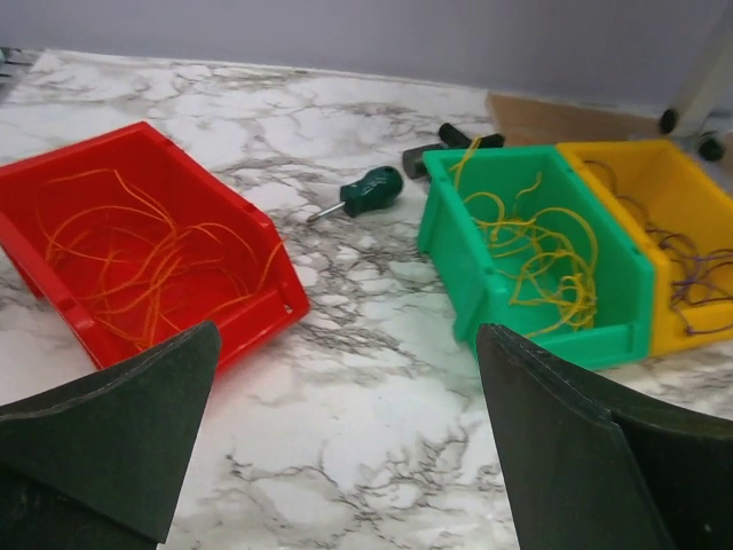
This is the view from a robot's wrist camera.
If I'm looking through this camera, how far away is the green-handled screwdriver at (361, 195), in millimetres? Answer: I'd say 393 millimetres.
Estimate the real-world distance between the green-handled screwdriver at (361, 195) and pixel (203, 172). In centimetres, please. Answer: That's roughly 14.1 centimetres.
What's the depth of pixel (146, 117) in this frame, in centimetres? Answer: Pixel (146, 117) sits about 46.1 centimetres away.
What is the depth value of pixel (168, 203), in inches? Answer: It's 13.2 inches away.
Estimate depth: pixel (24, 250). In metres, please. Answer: That's 0.234 metres.
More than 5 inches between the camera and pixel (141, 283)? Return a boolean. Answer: true
